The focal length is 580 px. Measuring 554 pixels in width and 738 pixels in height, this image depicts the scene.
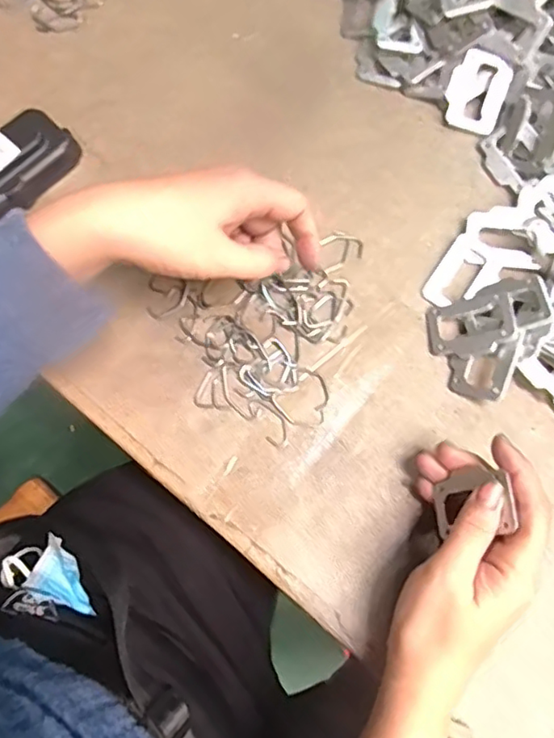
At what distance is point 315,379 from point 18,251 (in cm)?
19.3

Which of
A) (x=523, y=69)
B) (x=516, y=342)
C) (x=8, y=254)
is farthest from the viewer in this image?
(x=523, y=69)

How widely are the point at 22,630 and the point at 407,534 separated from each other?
24.6 centimetres

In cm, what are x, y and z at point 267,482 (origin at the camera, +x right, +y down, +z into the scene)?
(-0.6, 7.2, 36.4)

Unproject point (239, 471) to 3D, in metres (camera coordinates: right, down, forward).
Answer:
(-0.024, 0.065, 0.366)

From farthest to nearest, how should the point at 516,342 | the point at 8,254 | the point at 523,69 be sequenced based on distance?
the point at 523,69 → the point at 516,342 → the point at 8,254

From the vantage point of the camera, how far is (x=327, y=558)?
35.3cm

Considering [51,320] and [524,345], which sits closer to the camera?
[51,320]

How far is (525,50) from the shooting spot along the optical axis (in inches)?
15.82

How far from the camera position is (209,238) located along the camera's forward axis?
0.30 meters

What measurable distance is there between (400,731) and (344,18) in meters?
0.47

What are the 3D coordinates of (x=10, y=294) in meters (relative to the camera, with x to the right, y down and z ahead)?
(-0.126, -0.035, 0.273)

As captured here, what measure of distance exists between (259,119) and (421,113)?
120mm

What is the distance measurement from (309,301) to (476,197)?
144 mm

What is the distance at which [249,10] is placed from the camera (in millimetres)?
444

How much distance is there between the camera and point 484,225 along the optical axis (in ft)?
1.30

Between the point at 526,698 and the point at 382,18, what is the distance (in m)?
0.46

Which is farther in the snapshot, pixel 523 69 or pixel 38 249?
pixel 523 69

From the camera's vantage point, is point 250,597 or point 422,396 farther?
point 250,597

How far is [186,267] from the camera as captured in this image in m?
0.30

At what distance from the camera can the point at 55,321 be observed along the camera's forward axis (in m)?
0.29

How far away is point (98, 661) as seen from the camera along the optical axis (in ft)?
1.13

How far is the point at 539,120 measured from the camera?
0.40 metres
